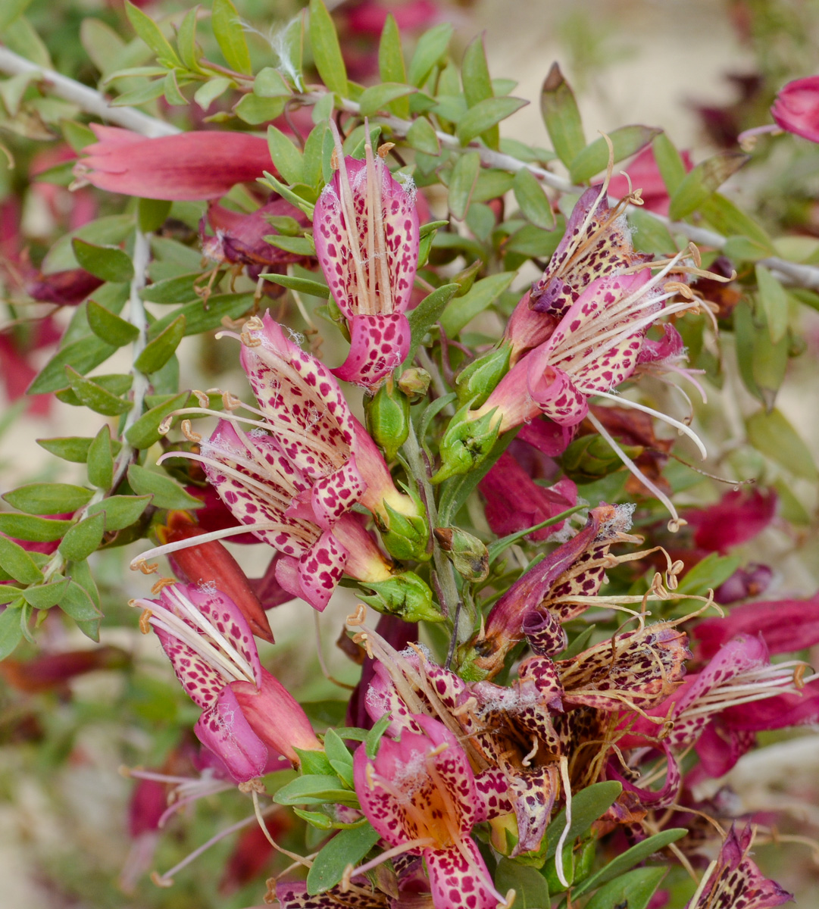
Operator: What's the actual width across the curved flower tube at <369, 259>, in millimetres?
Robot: Around 8 millimetres across.
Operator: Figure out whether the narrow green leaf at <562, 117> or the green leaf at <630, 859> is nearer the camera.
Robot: Going with the green leaf.
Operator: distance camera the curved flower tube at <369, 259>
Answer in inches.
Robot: Around 4.4 inches.
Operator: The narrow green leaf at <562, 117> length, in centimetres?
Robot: 1.1 centimetres.
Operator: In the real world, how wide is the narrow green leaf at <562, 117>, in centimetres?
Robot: The narrow green leaf at <562, 117>: about 0.4 centimetres.
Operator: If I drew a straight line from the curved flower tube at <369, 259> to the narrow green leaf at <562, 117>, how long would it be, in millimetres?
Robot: Approximately 45 millimetres.
